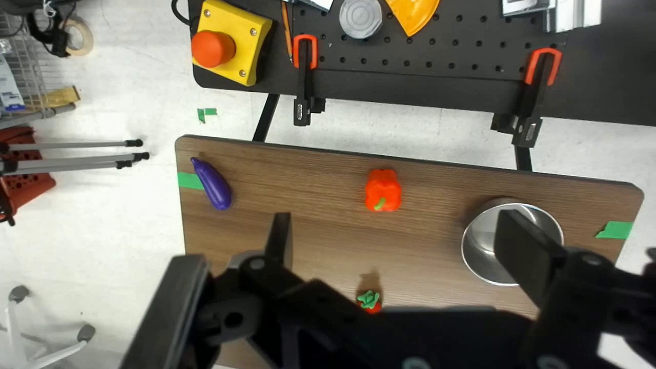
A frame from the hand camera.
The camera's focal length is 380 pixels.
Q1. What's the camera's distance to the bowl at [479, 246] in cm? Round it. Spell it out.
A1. fifty-four centimetres

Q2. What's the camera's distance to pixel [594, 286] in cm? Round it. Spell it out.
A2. ten centimetres

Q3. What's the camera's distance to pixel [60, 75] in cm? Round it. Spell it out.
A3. one hundred thirty-six centimetres

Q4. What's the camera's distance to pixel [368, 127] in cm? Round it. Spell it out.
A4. one hundred twenty-one centimetres

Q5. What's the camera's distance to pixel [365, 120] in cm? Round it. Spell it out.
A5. one hundred twenty centimetres

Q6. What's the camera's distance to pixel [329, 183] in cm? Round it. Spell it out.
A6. fifty-four centimetres

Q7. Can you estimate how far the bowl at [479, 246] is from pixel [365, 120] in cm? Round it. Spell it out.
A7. seventy-three centimetres

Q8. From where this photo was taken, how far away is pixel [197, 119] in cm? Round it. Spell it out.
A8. one hundred thirty-two centimetres

